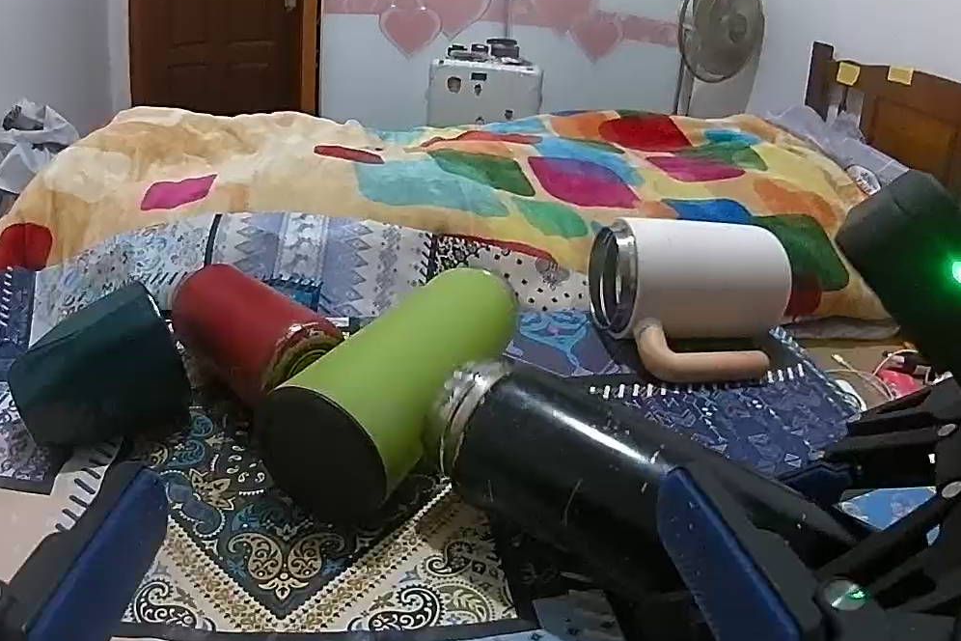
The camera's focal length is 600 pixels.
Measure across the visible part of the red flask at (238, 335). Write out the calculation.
Actual span ≈ 5.7 cm
Edges: (207, 370), (278, 292)
Apparent span = sqrt((278 - 207)^2 + (370 - 292)^2) = 105 px
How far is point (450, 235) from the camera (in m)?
0.633
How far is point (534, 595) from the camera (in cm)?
20.5
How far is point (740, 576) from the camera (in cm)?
7.4
